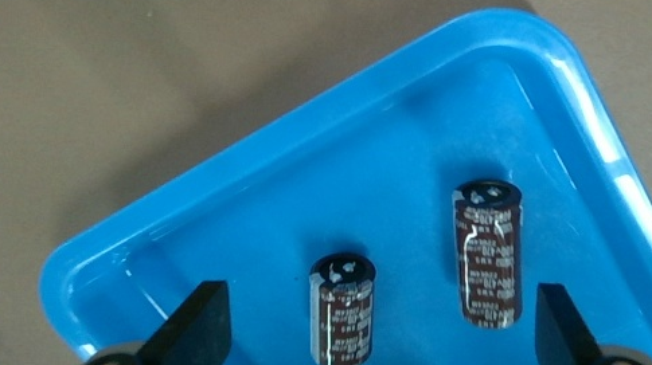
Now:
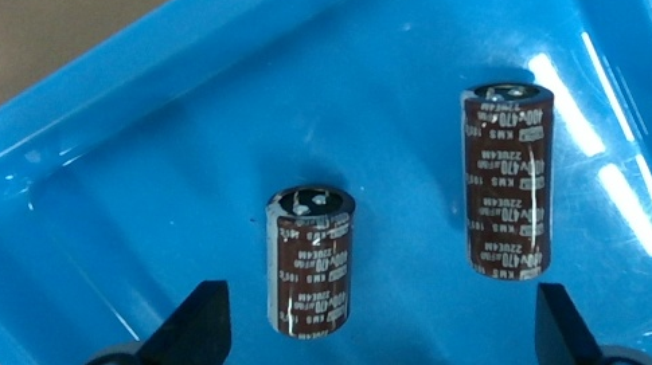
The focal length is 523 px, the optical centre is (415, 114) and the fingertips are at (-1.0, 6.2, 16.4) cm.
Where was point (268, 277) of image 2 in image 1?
[311, 325]
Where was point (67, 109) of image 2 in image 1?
[167, 212]
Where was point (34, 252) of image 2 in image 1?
[131, 305]
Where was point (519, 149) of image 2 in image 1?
[494, 239]
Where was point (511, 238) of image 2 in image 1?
[491, 299]
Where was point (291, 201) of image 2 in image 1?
[327, 271]
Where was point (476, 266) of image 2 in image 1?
[466, 317]
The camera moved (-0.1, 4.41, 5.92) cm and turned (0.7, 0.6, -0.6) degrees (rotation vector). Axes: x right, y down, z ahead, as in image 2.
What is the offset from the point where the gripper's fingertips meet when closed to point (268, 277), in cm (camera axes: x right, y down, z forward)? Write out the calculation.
In image 1: (311, 325)
Lens distortion: small
Corrected for the turn = (311, 325) rotated by (-0.7, -0.6, 0.6) degrees = (303, 332)
Shift in y = 332 - 277 = 55 px
Pixels from centre = 332 - 114 = 218 px
Depth = (focal length * move down - pixels from centre * move ahead) / shift = (523 * 4.41 - 218 * 5.92) / 55 = (2306.43 - 1290.56) / 55 = 1015.87 / 55 = 18.5 cm
Right of the camera = (x - centre x) * depth / focal length = (268 - 415) * 18.5 / 523 = -5.2 cm
Down from the camera = (y - centre y) * depth / focal length = (277 - 114) * 18.5 / 523 = 5.8 cm
Offset = (right, down, depth) - fingertips = (-5.2, 5.8, 18.5) - (-1.0, 6.2, 16.4) = (-4.2, -0.4, 2.1) cm
If I closed now, would that point be between the fingertips? no
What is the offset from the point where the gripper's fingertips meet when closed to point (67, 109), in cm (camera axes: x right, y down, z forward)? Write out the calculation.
In image 1: (167, 212)
Lens distortion: small
Corrected for the turn = (167, 212) rotated by (-0.7, -0.6, 0.6) degrees = (159, 216)
Shift in y = 216 - 109 = 107 px
Pixels from centre = 216 - 114 = 102 px
Depth = (focal length * move down - pixels from centre * move ahead) / shift = (523 * 4.41 - 102 * 5.92) / 107 = (2306.43 - 603.84) / 107 = 1702.59 / 107 = 15.9 cm
Right of the camera ≈ -10.7 cm
Down from the camera ≈ -0.2 cm
Offset = (right, down, depth) - fingertips = (-10.7, -0.2, 15.9) - (-1.0, 6.2, 16.4) = (-9.7, -6.4, -0.5) cm
If I closed now, would that point be between the fingertips? no
